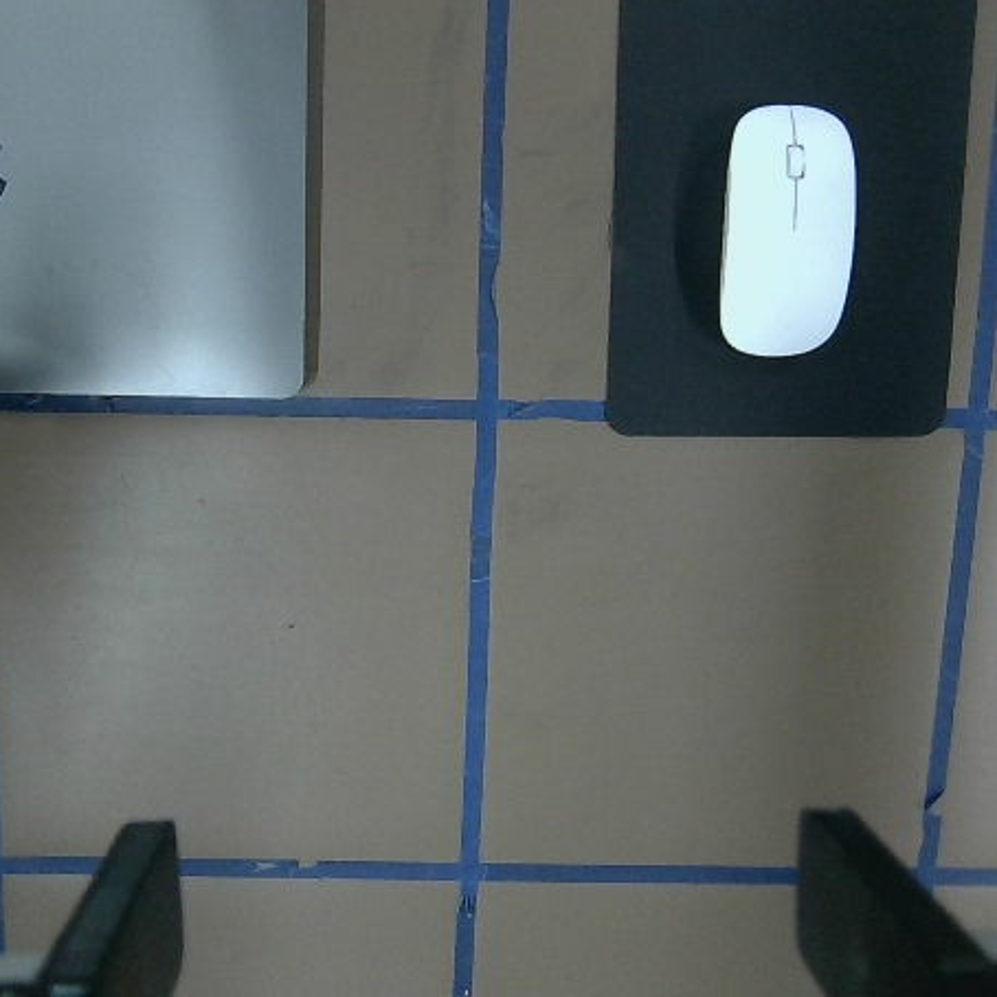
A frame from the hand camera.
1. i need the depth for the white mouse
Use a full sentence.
In this image, the depth of the white mouse is roughly 45.6 cm.
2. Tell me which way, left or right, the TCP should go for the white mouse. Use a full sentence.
In the photo, the white mouse is found to the right of the gripper.
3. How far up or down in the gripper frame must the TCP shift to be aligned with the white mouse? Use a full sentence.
Measured in the wrist cam image, the white mouse's vertical distance from the end effector's aim line is 14.1 cm up.
